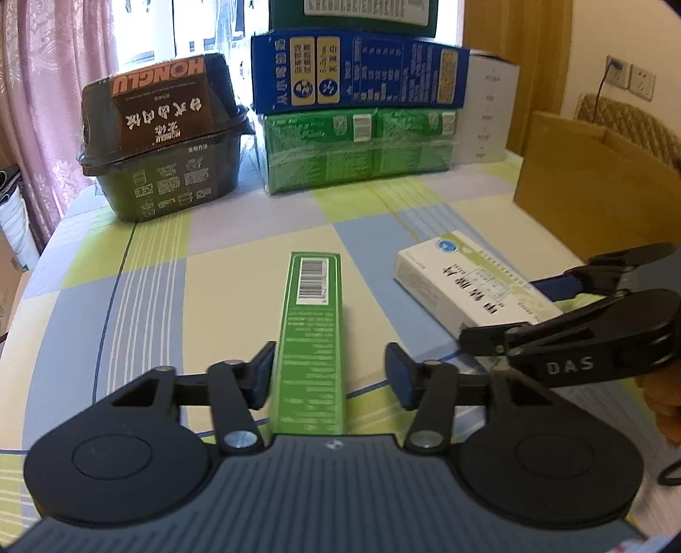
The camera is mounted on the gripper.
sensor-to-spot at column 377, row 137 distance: 35 cm
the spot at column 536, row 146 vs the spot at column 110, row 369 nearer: The spot at column 110, row 369
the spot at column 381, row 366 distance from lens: 19 cm
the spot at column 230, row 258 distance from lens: 27 cm
